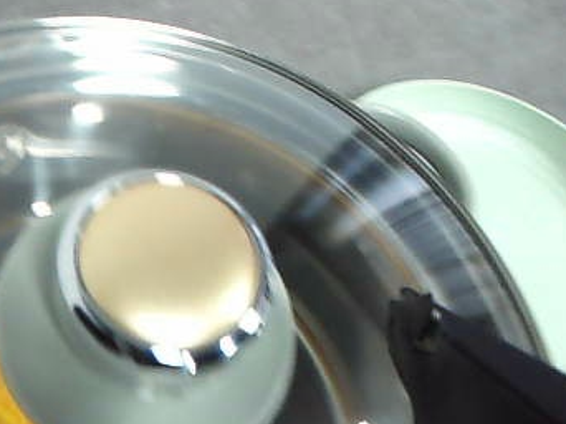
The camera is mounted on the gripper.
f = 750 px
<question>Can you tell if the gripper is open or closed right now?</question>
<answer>I can't tell for sure, since only one dark part of it shows at the lower right.</answer>
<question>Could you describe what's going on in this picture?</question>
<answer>A close-up view looks down on a clear glass lid with a shiny, round-topped knob. A pale green, rounded dish-like item sits on a grey surface behind it, and a dark gripper part reaches in from the lower right. There's a bit of yellow at the lower left edge too.</answer>
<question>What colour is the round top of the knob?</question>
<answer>Gold, with a shiny silver rim</answer>
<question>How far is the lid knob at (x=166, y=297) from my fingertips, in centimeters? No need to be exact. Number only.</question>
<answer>2</answer>
